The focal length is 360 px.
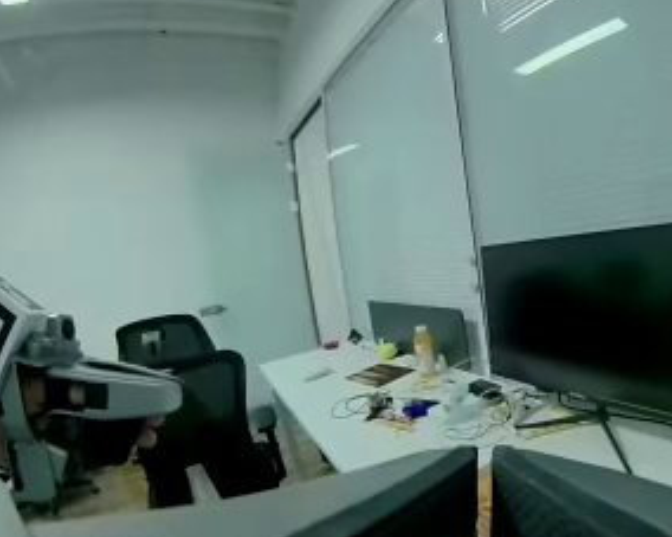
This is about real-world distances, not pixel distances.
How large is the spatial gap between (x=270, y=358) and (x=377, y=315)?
159.2 cm

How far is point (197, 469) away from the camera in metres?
1.233

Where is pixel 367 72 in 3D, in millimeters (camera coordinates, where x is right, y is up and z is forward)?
(109, 1034, 1813)

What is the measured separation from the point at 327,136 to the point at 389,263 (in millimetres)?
1127

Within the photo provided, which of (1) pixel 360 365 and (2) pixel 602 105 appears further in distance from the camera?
(1) pixel 360 365

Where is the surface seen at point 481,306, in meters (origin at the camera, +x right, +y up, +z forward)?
(0.478, -0.129, 1.130)

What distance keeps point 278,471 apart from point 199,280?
1.953 m

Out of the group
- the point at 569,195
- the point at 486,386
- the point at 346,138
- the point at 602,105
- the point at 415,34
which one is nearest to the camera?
the point at 602,105

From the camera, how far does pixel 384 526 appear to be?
0.217 ft

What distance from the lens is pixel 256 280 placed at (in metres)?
3.197

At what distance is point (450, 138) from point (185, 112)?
2.806m

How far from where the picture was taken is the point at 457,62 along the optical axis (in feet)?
3.743

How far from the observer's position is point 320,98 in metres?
2.486

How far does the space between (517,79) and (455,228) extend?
550mm

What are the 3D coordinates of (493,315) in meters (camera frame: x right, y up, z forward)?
(0.406, -0.128, 0.878)

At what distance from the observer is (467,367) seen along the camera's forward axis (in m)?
1.218

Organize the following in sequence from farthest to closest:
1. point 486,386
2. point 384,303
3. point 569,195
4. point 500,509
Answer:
1. point 384,303
2. point 486,386
3. point 569,195
4. point 500,509

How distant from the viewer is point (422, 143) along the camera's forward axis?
138.0cm

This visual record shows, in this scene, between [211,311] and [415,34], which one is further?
[211,311]

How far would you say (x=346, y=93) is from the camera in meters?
2.083

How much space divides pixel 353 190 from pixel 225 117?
189.5 cm

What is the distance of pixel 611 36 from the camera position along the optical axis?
59.2 cm

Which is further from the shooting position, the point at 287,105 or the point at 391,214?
the point at 287,105
